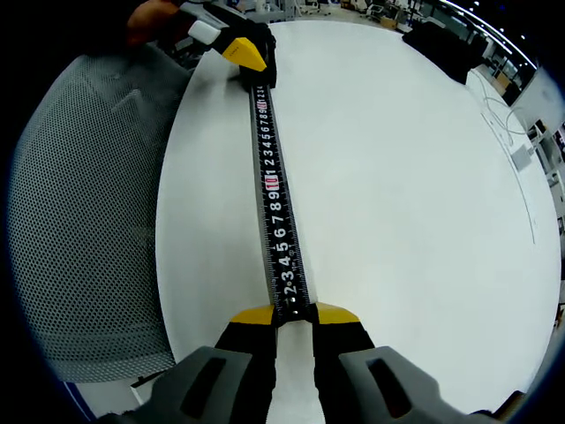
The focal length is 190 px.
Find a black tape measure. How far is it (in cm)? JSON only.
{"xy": [281, 247], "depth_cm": 12.7}
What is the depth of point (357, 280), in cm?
13.1
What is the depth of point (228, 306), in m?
0.129
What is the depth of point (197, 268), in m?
0.139
